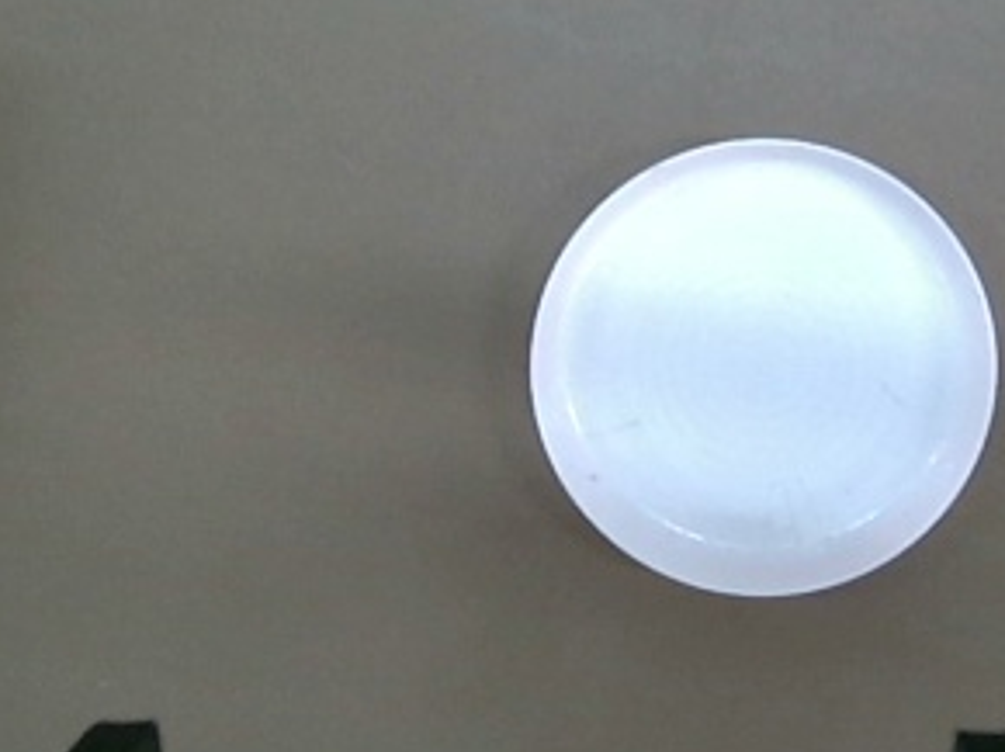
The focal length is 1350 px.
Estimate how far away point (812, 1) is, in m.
0.53
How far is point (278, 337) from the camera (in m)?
0.56
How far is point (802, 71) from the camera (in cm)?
53.5
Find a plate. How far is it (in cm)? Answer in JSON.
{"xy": [764, 355], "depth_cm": 54.5}
